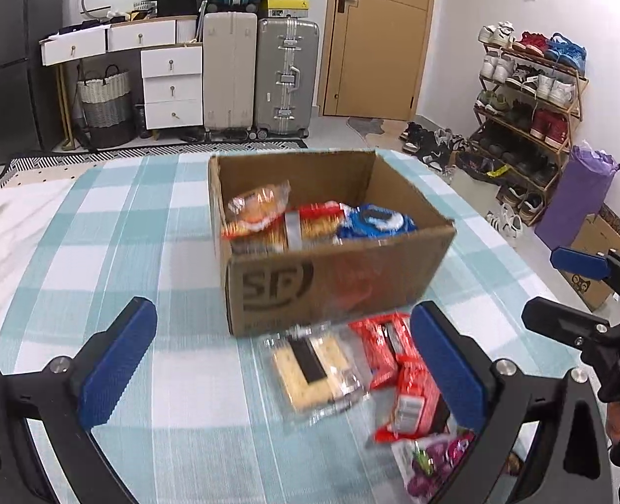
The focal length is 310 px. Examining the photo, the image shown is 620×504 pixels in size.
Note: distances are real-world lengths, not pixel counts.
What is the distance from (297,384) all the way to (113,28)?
1.806 m

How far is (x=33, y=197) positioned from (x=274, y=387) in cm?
68.8

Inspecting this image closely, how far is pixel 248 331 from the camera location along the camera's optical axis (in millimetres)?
264

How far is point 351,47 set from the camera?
1.964m

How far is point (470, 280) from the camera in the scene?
36.6cm

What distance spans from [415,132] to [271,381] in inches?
83.91

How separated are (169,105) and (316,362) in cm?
173.1

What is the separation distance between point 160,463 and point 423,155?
1.892m

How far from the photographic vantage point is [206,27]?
1229mm

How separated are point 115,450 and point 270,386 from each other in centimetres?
14.3

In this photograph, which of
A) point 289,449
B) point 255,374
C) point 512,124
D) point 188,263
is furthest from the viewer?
point 512,124

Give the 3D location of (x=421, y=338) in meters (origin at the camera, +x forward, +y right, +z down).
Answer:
(0.107, 0.042, 0.033)

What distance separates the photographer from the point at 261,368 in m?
0.251

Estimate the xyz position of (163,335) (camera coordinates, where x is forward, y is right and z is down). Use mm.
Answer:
(257, -134, 82)

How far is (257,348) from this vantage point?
266mm

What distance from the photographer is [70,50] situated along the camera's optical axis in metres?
0.981

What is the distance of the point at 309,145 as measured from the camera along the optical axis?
1778mm

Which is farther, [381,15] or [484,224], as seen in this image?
[381,15]

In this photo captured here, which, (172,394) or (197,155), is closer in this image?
(172,394)

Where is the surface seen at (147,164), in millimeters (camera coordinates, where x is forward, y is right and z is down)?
(492, -299, -157)

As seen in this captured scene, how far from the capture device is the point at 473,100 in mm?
1884

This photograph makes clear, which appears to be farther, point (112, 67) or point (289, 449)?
point (112, 67)

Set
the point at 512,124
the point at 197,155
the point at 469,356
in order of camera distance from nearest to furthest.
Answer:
the point at 469,356 → the point at 197,155 → the point at 512,124
